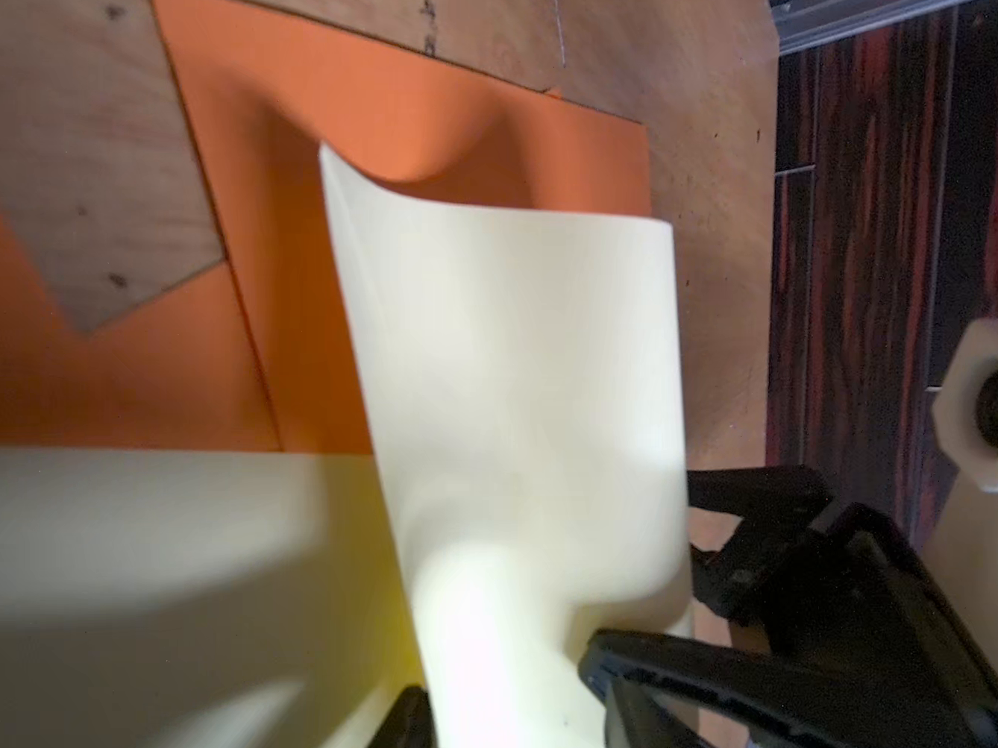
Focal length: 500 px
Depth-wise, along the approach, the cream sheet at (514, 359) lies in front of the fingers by 3.6 centimetres.
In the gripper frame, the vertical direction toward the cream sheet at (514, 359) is up.
